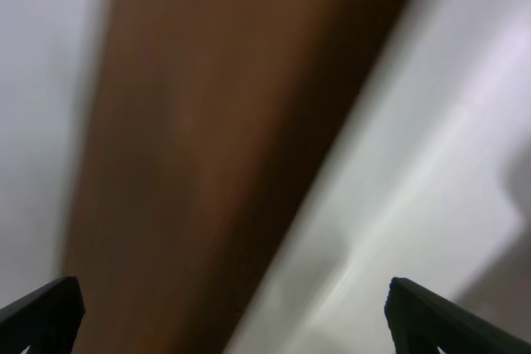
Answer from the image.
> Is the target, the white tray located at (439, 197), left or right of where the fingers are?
Right
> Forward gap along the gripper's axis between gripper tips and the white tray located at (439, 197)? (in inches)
2.1 inches
